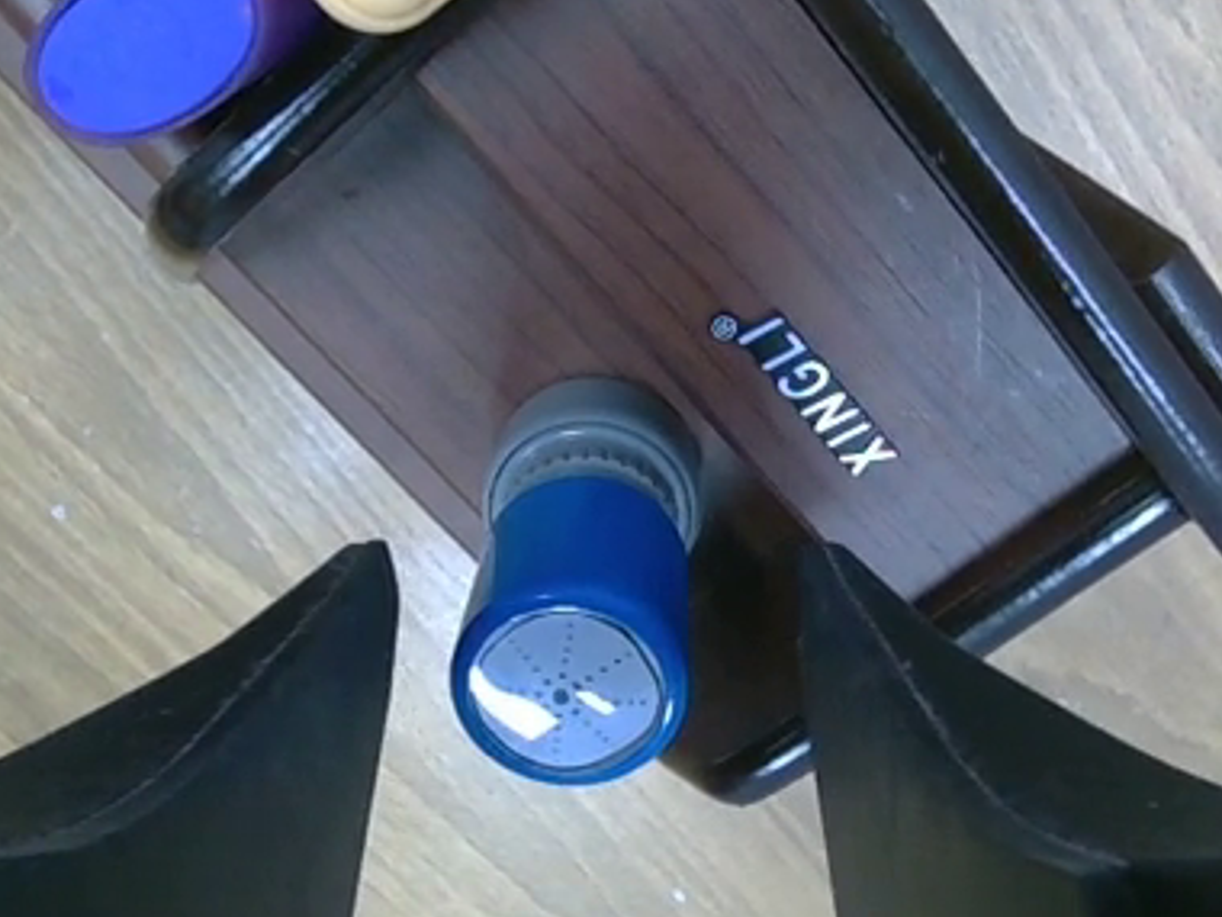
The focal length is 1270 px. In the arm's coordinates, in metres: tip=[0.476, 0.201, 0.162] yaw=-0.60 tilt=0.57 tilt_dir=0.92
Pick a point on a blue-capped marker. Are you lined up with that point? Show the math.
Blue-capped marker: pixel (567, 670)
Going straight down, the gripper lands at: (594, 569)
Offset right in the image ≈ -0.002 m
Offset up in the image ≈ -0.002 m
Image right, in the arm's axes = (cos(yaw), sin(yaw)) = (cos(-0.60), sin(-0.60)) = (0.825, -0.565)
Image up, in the arm's axes = (-sin(yaw), cos(yaw)) = (0.565, 0.825)
Move = offset right · image right + offset up · image up = -0.002 · (0.825, -0.565) + (-0.002) · (0.565, 0.825) = (-0.003, -0.001) m
Target = tip + move = (0.476, 0.201) + (-0.003, -0.001) = (0.473, 0.200) m
Distance to move = √((-0.003)² + (-0.001)²) = 0.003 m
Lined up (within 0.02 m)? 0.003 < 0.02, so yes
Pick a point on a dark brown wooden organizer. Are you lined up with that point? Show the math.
Dark brown wooden organizer: pixel (696, 114)
Going straight down, the gripper lands at: (594, 569)
Offset right in the image ≈ 0.013 m
Offset up in the image ≈ 0.052 m
Image right, in the arm's axes = (cos(yaw), sin(yaw)) = (cos(-0.60), sin(-0.60)) = (0.825, -0.565)
Image up, in the arm's axes = (-sin(yaw), cos(yaw)) = (0.565, 0.825)
Move = offset right · image right + offset up · image up = 0.013 · (0.825, -0.565) + 0.052 · (0.565, 0.825) = (0.040, 0.036) m
Target = tip + move = (0.476, 0.201) + (0.040, 0.036) = (0.516, 0.237) m
Distance to move = √(0.040² + 0.036²) = 0.054 m
Lined up (within 0.02 m)? 0.054 ≥ 0.02, so no
